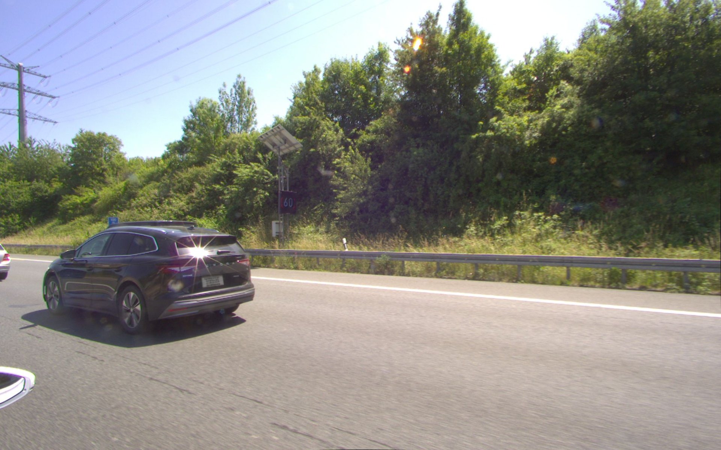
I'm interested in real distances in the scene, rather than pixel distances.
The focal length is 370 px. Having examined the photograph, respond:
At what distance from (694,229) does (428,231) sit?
9414 mm

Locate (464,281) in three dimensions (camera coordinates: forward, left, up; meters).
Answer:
(11.49, -3.22, -1.49)

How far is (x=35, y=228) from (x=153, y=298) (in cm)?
5140

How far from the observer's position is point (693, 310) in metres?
7.10

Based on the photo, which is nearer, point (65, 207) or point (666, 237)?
point (666, 237)

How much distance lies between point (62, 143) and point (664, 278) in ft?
227

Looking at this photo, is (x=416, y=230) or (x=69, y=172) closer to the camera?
(x=416, y=230)

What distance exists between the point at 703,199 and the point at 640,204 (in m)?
1.99

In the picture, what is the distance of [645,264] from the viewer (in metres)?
9.90

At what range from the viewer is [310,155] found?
75.5 ft

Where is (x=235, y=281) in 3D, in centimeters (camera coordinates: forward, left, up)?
(602, 205, -78)

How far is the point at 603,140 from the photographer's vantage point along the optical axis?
1556 cm

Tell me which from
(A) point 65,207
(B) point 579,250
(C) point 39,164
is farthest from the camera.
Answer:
(C) point 39,164

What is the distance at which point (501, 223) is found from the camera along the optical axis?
15.2 m

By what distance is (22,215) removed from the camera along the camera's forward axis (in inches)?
1773

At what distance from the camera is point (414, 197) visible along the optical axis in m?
18.4

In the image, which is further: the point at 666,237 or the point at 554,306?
the point at 666,237

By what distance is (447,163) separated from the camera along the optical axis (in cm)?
1903

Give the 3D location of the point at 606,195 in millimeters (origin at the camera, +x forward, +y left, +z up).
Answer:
(14952, -9957, 1397)

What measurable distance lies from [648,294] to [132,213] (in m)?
33.4

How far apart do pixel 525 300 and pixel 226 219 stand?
19668 millimetres

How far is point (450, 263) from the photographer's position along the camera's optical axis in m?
13.1

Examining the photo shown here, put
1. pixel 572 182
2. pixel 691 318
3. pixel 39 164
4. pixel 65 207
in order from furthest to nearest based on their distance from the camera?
1. pixel 39 164
2. pixel 65 207
3. pixel 572 182
4. pixel 691 318
